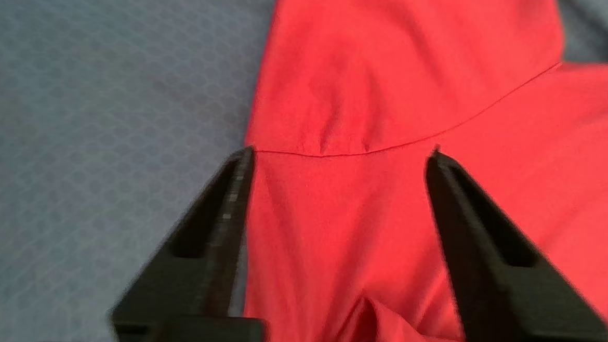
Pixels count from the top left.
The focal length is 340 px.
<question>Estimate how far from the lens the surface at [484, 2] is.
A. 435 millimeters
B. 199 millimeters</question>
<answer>B</answer>
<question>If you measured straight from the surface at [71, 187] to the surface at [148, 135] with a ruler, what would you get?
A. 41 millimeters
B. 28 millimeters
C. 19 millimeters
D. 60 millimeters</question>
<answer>A</answer>
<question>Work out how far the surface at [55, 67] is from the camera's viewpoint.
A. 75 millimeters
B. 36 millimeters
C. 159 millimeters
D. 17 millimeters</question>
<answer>C</answer>
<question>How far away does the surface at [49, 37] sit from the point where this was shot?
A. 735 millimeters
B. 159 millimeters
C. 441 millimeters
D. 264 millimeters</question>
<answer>B</answer>
